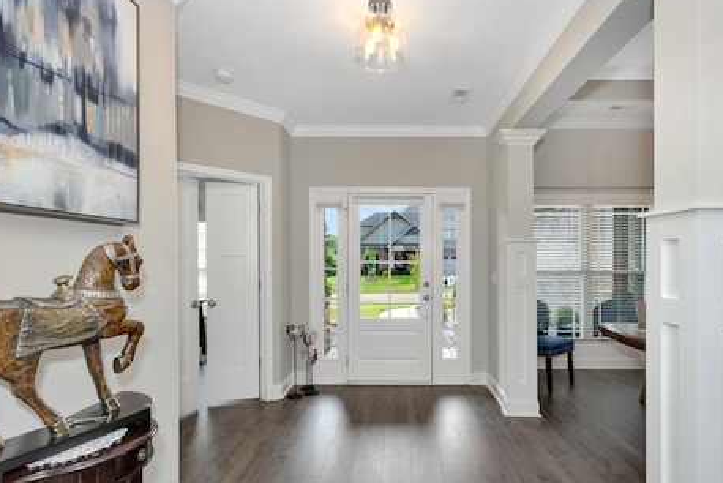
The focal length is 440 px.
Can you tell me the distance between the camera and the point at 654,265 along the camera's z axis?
1.43m

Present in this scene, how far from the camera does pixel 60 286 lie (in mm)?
1335

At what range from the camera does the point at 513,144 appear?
143 inches

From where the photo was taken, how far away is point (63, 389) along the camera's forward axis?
5.38 feet

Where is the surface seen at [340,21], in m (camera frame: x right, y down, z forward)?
(-0.10, -1.25, 2.64)

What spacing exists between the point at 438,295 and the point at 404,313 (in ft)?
1.29

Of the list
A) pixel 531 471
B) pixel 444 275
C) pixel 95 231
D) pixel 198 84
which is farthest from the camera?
pixel 444 275

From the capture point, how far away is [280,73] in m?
3.42

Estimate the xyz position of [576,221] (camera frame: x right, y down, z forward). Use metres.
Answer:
(2.57, -0.23, 5.02)

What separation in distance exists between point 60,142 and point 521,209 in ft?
10.2

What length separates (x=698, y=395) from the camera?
118cm

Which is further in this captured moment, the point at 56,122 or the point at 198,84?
the point at 198,84

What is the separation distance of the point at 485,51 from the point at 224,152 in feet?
7.43

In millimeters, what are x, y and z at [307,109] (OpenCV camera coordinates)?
(-464, -1179, 4175)

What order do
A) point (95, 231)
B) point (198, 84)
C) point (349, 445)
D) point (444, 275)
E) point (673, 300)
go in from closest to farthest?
point (673, 300) → point (95, 231) → point (349, 445) → point (198, 84) → point (444, 275)

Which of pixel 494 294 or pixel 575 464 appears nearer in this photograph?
pixel 575 464

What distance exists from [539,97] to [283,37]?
1.65 metres

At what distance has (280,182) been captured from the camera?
4354mm

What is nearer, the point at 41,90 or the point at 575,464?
the point at 41,90

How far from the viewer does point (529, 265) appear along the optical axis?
142 inches

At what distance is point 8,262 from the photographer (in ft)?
4.69

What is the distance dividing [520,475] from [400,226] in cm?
270

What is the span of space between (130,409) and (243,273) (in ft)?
9.09
